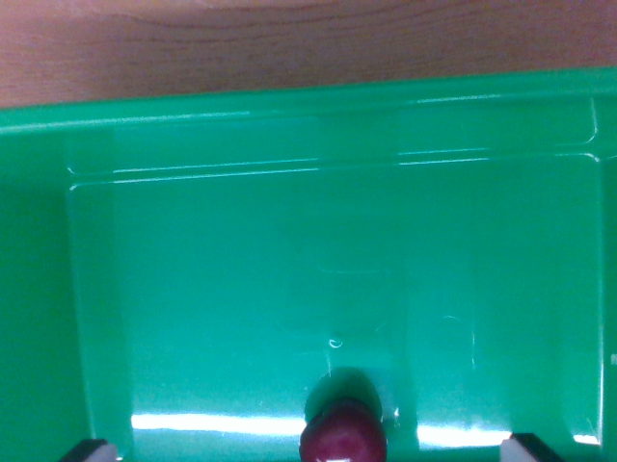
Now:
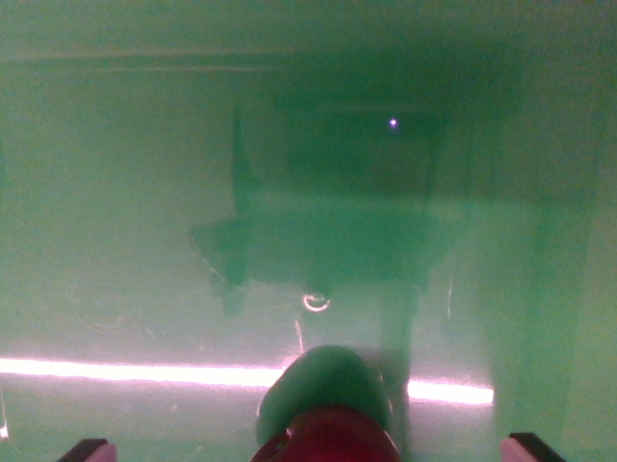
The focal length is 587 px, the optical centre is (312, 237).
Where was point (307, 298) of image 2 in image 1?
[330, 341]
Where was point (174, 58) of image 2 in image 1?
[260, 219]
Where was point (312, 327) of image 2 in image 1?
[334, 357]
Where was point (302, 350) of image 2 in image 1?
[329, 370]
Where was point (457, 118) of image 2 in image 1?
[405, 244]
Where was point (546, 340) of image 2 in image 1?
[462, 361]
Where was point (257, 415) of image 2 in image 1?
[305, 407]
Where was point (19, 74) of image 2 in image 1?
[183, 229]
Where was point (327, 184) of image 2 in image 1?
[339, 279]
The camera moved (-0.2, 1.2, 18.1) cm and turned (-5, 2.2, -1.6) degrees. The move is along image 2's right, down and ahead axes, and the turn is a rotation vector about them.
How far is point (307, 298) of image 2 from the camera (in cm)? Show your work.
Same point in image 1: (330, 341)
Lens distortion: small
Corrected for the turn = (330, 341) rotated by (5, -2.2, 1.6) degrees = (305, 289)
Parallax in y = 289 − 298 = -9 px, too small to triangulate
Depth ≈ 20.6 cm
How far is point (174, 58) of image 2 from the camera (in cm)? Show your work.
Same point in image 1: (260, 219)
Lens distortion: small
Corrected for the turn = (260, 219) rotated by (5, -2.2, 1.6) degrees = (238, 165)
Parallax in y = 165 − 58 = 107 px
Pixels from centre = 165 − 237 = -72 px
Depth = (focal length × move down − pixels from centre × move ahead) / parallax = (587 × 1.2 − (-72) × 18.1) / 107 = (704.4 − (-1303.2)) / 107 = 2007.6 / 107 = 18.8 cm
